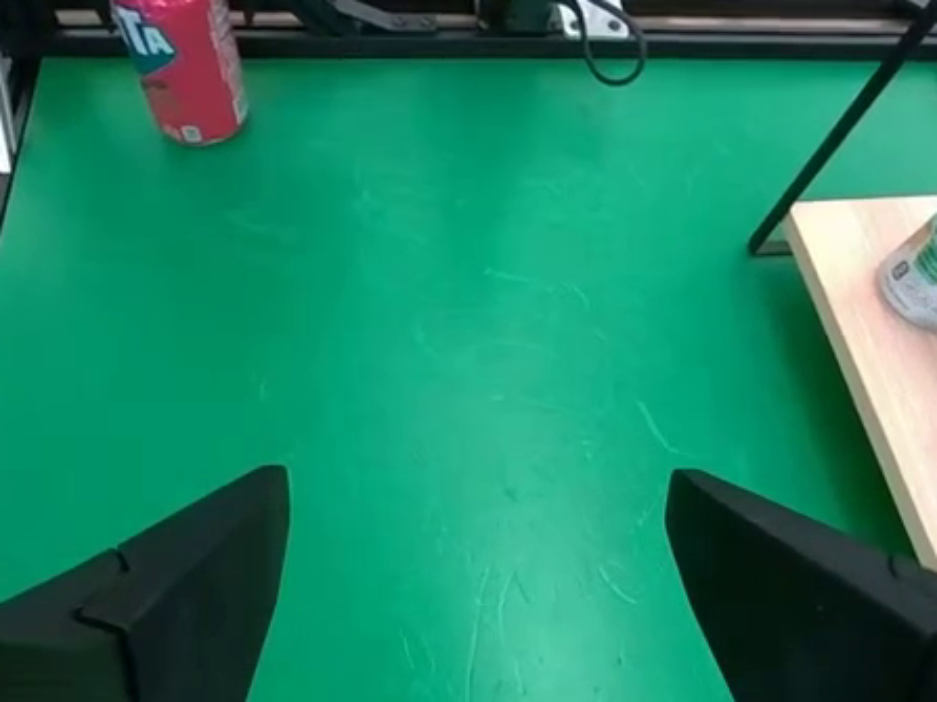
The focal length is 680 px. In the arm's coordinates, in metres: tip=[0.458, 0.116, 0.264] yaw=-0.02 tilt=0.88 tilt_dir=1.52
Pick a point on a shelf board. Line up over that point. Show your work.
Shelf board: at (885, 359)
Going straight down, the gripper lands at: (419, 674)
Gap right in the picture ≈ 0.261 m
Gap up in the picture ≈ 0.160 m
Picture right, in the arm's axes = (cos(yaw), sin(yaw)) = (cos(-0.02), sin(-0.02)) = (1.000, -0.020)
Picture up, in the arm's axes = (-sin(yaw), cos(yaw)) = (0.020, 1.000)
Move = gap right * picture right + gap up * picture up = 0.261 * (1.000, -0.020) + 0.160 * (0.020, 1.000) = (0.264, 0.155) m
Goal = tip + move = (0.458, 0.116) + (0.264, 0.155) = (0.722, 0.271) m
Length of the move = sqrt(0.264^2 + 0.155^2) = 0.306 m
Lined up before the move (within 0.02 m)? 0.306 >= 0.02, so no
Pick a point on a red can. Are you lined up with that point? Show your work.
Red can: at (179, 76)
Going straight down, the gripper lands at: (419, 674)
Gap right in the picture ≈ -0.149 m
Gap up in the picture ≈ 0.322 m
Picture right, in the arm's axes = (cos(yaw), sin(yaw)) = (cos(-0.02), sin(-0.02)) = (1.000, -0.020)
Picture up, in the arm's axes = (-sin(yaw), cos(yaw)) = (0.020, 1.000)
Move = gap right * picture right + gap up * picture up = -0.149 * (1.000, -0.020) + 0.322 * (0.020, 1.000) = (-0.143, 0.325) m
Goal = tip + move = (0.458, 0.116) + (-0.143, 0.325) = (0.315, 0.441) m
Length of the move = sqrt((-0.143)^2 + 0.325^2) = 0.355 m
Lined up (within 0.02 m)? 0.355 >= 0.02, so no
